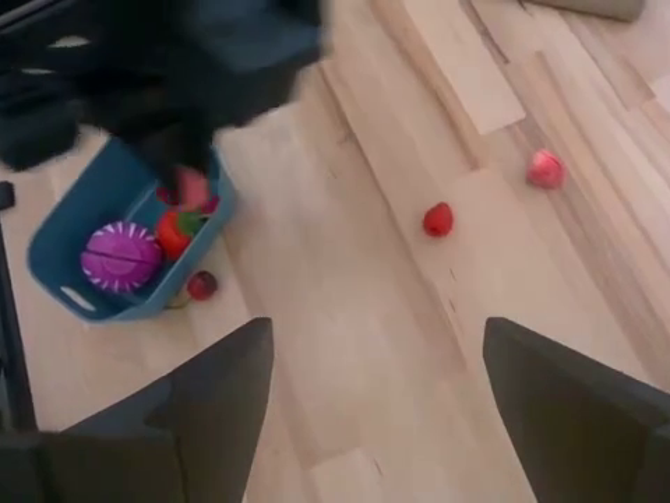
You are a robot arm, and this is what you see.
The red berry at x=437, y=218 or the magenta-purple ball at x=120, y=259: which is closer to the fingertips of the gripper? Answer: red berry
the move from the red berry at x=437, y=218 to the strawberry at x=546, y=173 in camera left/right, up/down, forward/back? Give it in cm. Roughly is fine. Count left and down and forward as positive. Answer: -8, -3, 0
